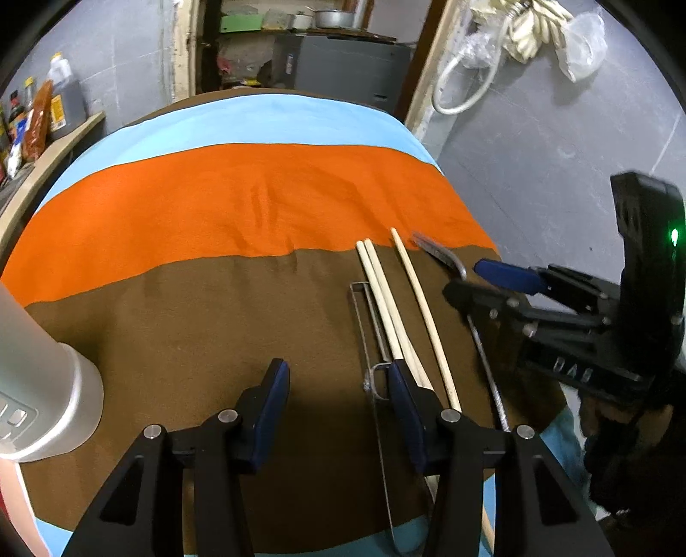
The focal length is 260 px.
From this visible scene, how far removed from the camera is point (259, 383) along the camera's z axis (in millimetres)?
114

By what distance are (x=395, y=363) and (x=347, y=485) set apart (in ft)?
0.197

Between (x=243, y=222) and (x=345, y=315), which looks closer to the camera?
(x=345, y=315)

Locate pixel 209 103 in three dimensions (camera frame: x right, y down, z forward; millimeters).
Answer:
(-184, -278, 266)

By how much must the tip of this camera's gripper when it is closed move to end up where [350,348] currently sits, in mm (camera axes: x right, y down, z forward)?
(6, -9, 3)

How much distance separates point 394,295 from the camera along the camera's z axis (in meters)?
0.157

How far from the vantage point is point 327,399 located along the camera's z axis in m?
0.117

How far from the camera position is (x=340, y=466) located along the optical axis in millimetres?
100

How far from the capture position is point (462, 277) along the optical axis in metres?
0.170

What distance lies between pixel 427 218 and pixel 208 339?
196mm

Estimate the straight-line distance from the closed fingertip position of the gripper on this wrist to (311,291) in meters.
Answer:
0.045

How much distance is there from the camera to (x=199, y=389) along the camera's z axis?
0.107 meters

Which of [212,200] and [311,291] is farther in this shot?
[212,200]

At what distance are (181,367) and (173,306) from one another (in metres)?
0.037

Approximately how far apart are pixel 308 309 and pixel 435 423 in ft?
0.294

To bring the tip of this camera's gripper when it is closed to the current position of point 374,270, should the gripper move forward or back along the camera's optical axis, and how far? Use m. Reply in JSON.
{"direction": "forward", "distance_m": 0.028}

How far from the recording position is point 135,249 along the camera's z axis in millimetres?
139

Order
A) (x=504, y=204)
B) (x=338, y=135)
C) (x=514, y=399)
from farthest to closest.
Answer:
(x=504, y=204) > (x=338, y=135) > (x=514, y=399)

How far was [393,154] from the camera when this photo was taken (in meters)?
0.271

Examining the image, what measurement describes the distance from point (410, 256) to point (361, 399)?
0.108 metres

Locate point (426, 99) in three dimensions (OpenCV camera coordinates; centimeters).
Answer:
(27.7, -63.0, 62.3)

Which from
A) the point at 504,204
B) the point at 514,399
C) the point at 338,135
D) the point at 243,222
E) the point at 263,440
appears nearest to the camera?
the point at 263,440

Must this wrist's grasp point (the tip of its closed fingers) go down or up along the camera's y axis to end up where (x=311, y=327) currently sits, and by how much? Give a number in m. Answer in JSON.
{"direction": "up", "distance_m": 0.019}

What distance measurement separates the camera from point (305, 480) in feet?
0.308

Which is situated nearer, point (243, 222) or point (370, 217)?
point (243, 222)

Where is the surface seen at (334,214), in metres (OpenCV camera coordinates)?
(-0.003, -0.062, 0.189)

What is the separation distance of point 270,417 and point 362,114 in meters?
0.401
